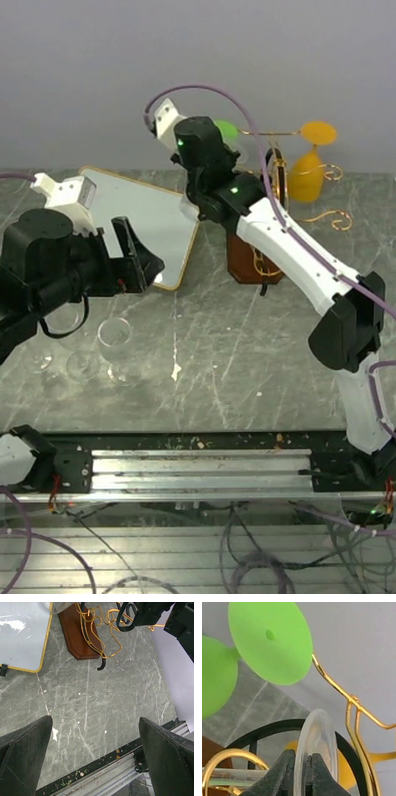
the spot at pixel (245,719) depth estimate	528 mm
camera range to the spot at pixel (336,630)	449 mm
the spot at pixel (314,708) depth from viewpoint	634 mm
